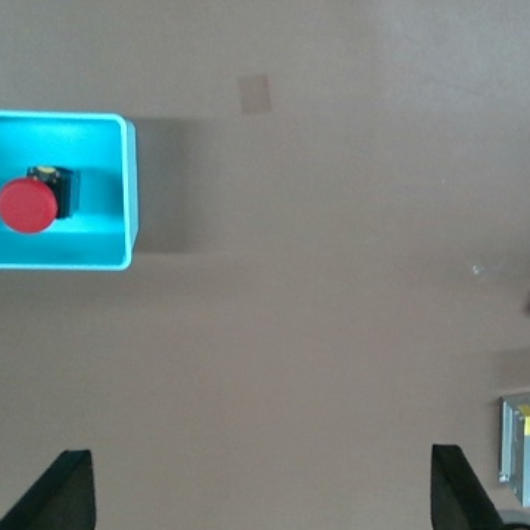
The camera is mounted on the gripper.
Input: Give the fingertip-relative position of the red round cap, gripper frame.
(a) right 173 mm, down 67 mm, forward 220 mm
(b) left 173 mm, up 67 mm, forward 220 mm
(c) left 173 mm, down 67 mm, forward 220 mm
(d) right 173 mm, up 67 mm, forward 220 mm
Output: b
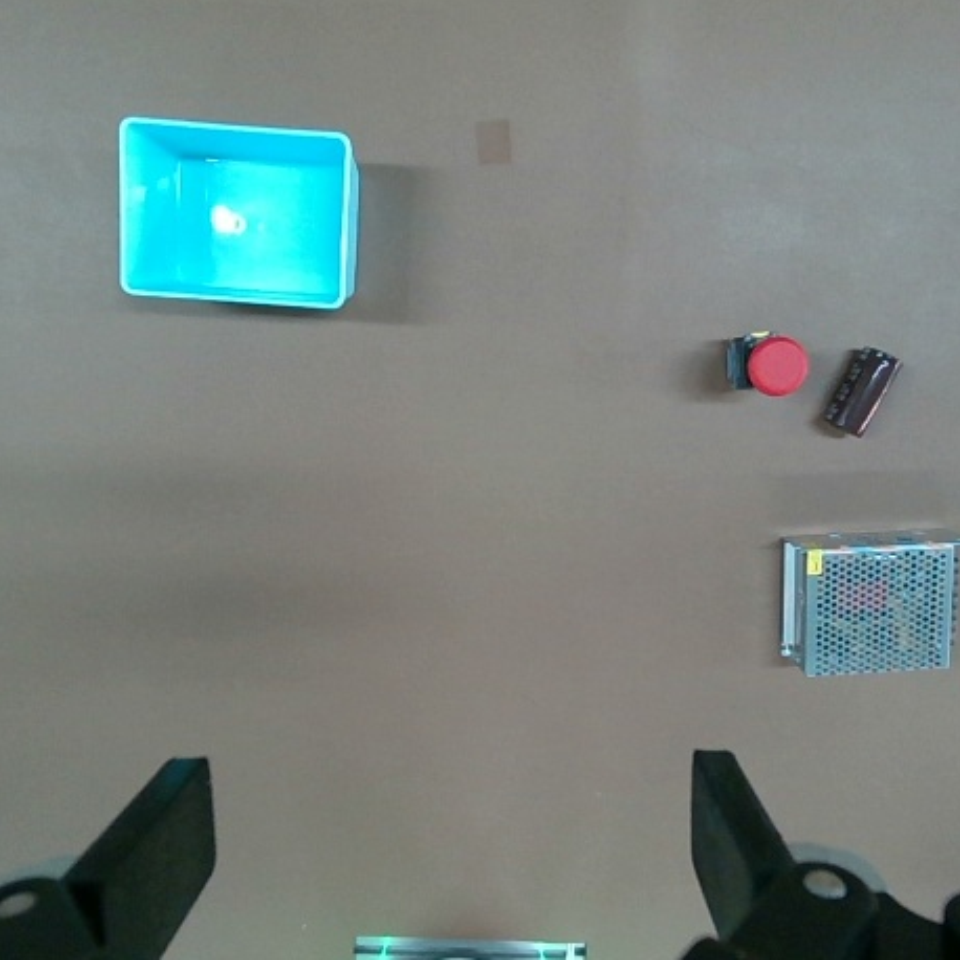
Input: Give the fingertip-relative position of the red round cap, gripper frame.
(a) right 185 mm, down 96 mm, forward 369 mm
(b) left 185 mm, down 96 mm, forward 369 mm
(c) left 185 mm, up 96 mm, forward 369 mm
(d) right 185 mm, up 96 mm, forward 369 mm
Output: d
